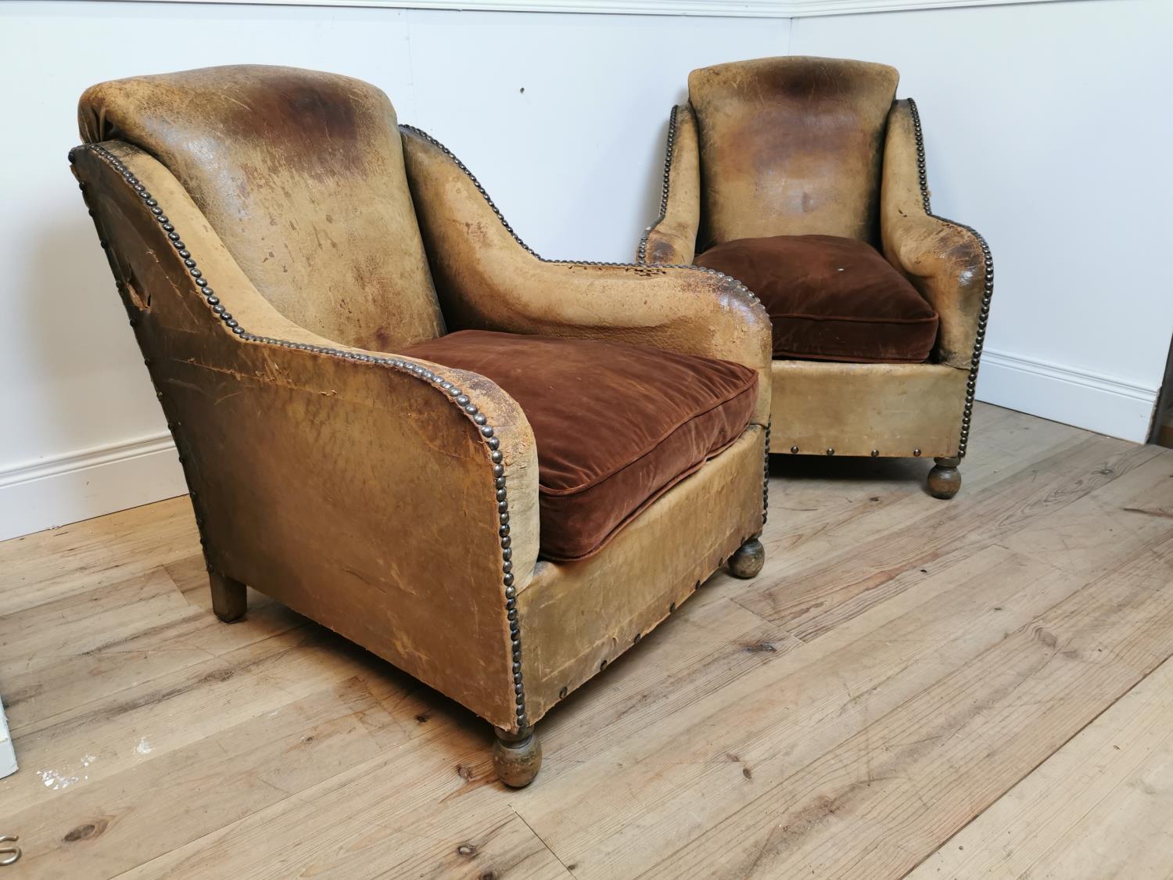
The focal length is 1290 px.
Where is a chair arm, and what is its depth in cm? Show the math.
Pixel: (330, 452)
Edges: (72, 156), (518, 724)
Size in the image = √((518 - 72)² + (724 - 156)²) = 722 px
Real size ≈ 88.8 cm
Distance from the camera = focal length × real size / size in the image = 1290 × 88.8 / 722 = 158.7 cm
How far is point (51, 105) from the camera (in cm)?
204.4
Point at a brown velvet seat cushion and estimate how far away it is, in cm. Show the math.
Pixel: (604, 422)
Edges: (403, 351), (724, 446)
Size in the image = √((724 - 403)² + (446 - 351)²) = 335 px
Real size ≈ 42.7 cm
Distance from the camera = focal length × real size / size in the image = 1290 × 42.7 / 335 = 164.4 cm
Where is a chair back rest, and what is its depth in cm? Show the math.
Pixel: (288, 189)
Edges: (138, 77), (440, 316)
Size in the image = √((440 - 138)² + (316 - 77)²) = 385 px
Real size ≈ 54.1 cm
Distance from the camera = focal length × real size / size in the image = 1290 × 54.1 / 385 = 181.3 cm
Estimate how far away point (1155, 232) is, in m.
2.431
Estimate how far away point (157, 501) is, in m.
2.334
